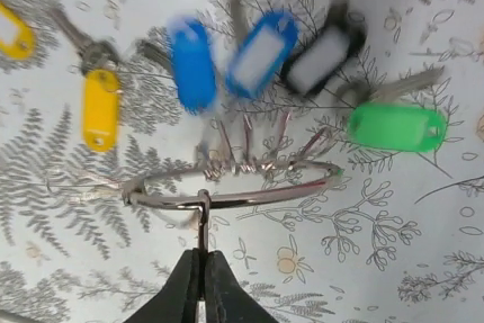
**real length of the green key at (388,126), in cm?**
4.9 cm

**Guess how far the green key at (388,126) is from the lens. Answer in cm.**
21.9 cm

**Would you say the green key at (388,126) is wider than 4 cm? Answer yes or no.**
No

